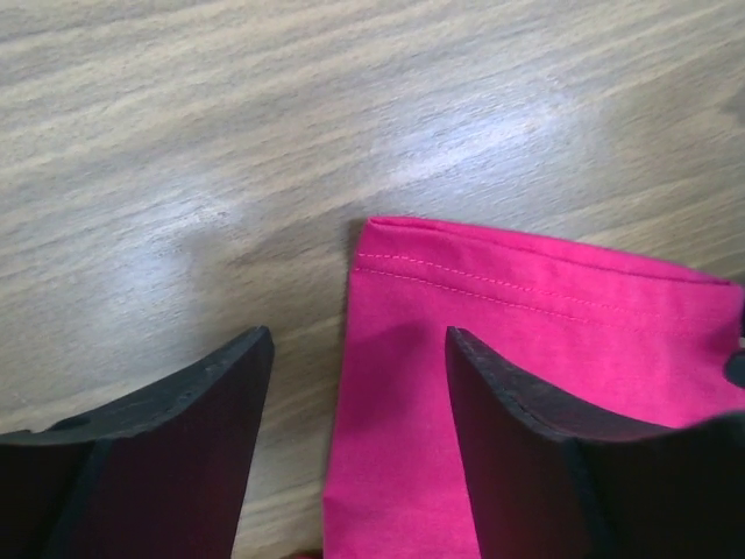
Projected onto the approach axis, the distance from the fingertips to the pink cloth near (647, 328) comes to 1.8cm.
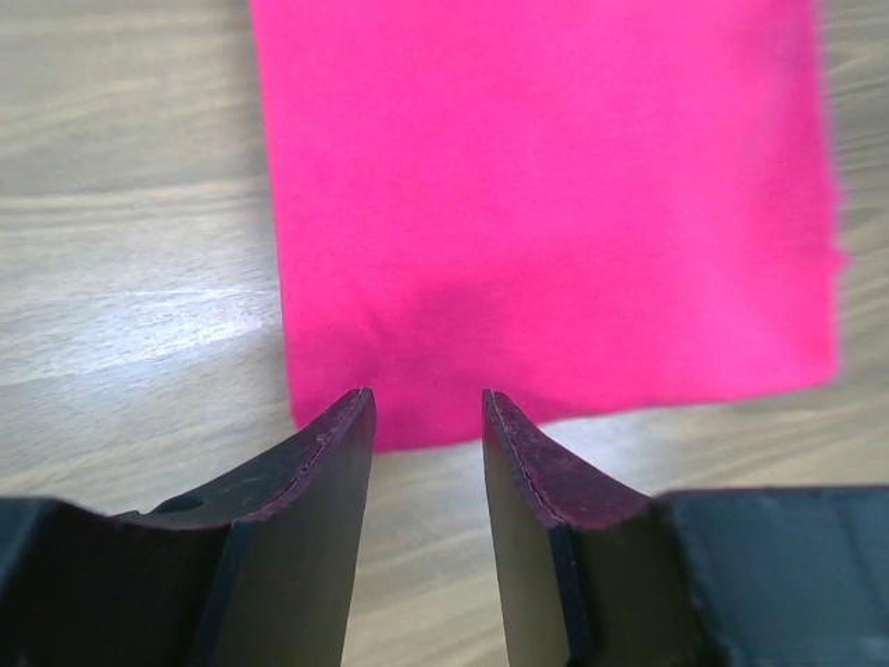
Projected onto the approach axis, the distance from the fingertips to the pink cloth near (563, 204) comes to 8.7cm.
